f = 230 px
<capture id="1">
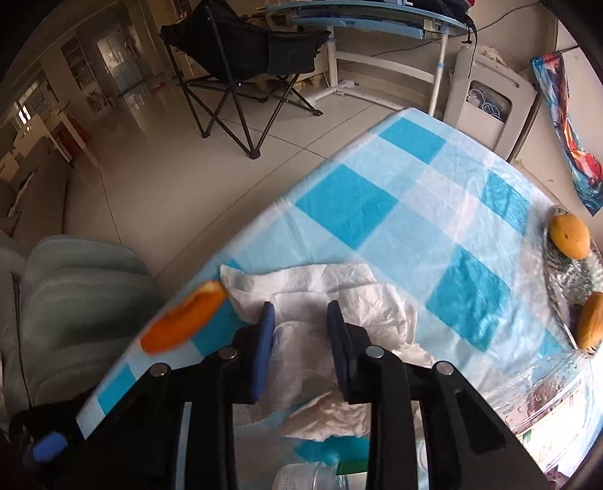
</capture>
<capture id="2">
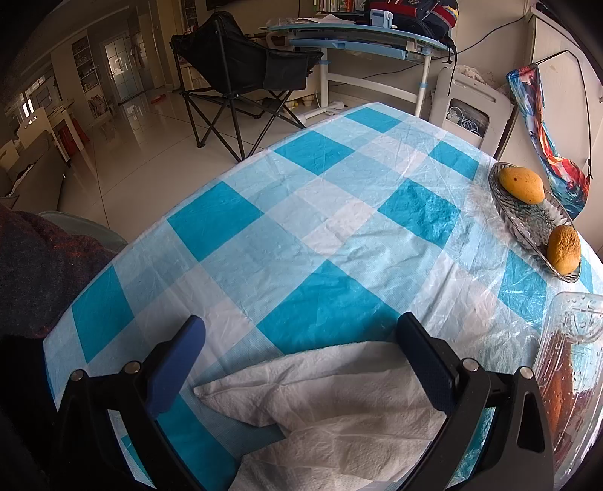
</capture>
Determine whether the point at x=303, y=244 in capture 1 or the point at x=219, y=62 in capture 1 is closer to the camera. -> point at x=303, y=244 in capture 1
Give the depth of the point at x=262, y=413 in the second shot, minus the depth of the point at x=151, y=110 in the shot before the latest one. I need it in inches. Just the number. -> -57.3
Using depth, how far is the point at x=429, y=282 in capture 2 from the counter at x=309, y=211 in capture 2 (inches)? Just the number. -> 3.6
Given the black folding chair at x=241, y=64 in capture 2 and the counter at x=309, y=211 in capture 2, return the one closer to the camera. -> counter
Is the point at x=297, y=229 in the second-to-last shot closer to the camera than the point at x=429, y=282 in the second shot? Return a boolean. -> false
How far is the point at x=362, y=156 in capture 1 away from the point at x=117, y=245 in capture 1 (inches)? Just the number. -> 25.8
